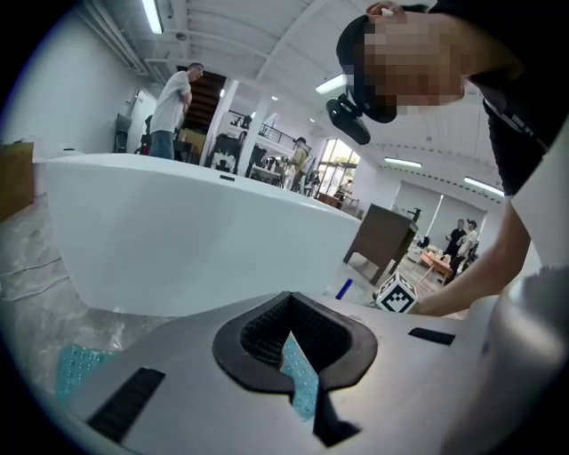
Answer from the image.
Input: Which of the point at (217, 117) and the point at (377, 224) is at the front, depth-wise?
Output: point at (377, 224)
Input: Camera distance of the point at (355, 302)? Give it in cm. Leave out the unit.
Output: 86.1
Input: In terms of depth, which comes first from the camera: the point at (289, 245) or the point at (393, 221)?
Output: point at (289, 245)
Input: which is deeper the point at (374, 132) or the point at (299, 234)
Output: point at (374, 132)
